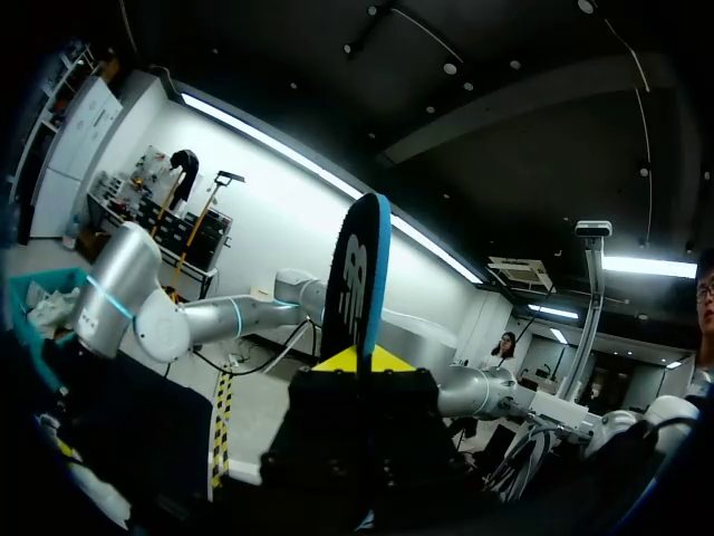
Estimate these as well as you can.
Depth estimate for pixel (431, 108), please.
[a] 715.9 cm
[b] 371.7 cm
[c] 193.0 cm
c

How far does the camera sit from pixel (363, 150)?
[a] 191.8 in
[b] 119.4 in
b

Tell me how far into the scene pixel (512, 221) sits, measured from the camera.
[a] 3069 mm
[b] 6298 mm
a

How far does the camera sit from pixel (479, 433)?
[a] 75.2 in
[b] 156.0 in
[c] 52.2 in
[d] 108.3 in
d

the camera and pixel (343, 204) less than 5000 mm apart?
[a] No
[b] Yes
b

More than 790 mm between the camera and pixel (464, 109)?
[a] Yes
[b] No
a

